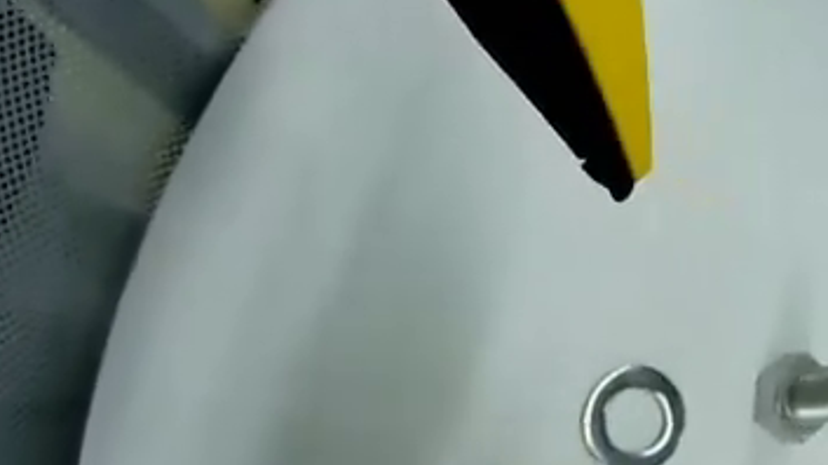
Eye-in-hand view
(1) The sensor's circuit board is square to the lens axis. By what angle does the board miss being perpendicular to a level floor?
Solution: 70°.
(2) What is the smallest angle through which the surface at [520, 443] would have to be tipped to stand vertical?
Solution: 90°.
